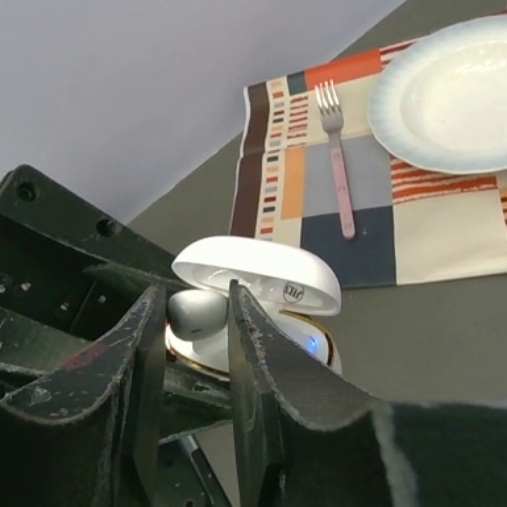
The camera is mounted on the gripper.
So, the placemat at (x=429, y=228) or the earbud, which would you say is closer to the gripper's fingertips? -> earbud
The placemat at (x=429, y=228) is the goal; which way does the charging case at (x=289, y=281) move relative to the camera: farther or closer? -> farther
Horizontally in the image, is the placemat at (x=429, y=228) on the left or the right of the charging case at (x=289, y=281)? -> right
